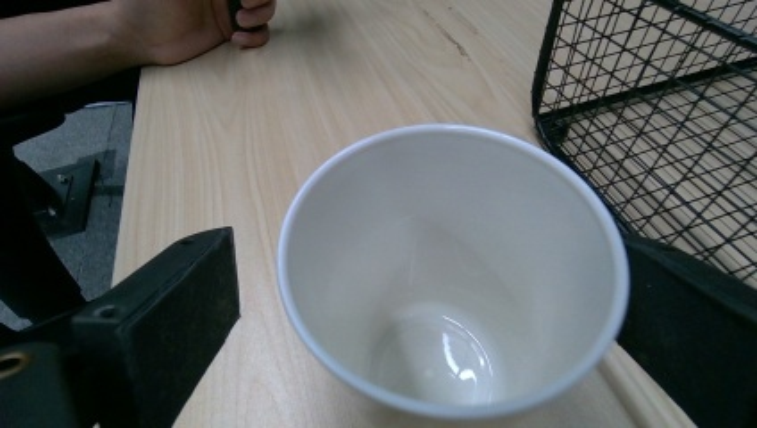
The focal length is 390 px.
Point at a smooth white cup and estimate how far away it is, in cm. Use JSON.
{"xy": [452, 268], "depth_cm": 14.2}
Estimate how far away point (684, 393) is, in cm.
6.9
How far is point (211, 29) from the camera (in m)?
0.340
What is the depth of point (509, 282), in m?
0.128
